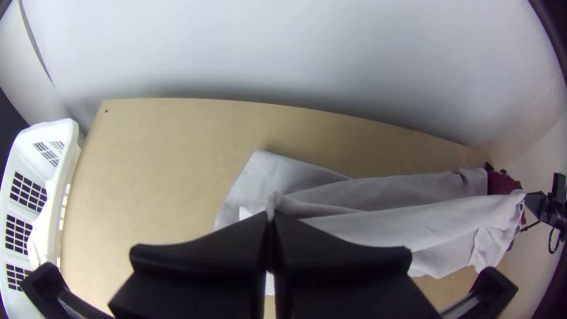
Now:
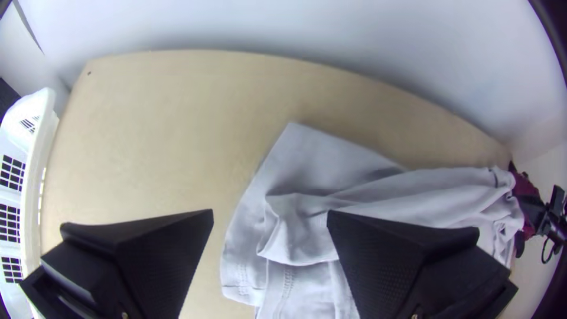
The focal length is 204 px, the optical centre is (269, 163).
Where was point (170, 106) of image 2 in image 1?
[174, 141]
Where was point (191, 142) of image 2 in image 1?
[190, 167]
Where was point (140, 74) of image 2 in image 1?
[150, 115]
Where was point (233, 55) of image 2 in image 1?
[219, 103]
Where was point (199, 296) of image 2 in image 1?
hidden
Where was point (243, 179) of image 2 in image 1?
[226, 191]
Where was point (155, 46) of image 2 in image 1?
[157, 90]
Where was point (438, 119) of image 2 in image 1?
[393, 138]
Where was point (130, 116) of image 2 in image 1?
[144, 147]
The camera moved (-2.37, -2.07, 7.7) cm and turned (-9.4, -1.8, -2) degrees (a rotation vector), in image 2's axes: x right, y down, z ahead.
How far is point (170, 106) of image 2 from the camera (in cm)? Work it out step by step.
Match in image 1: (174, 141)
Lens distortion: too large to triangulate
Estimated depth ~ 17.8 cm
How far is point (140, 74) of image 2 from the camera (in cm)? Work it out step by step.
Match in image 1: (150, 115)
Lens distortion: too large to triangulate
Estimated depth ~ 18.5 cm
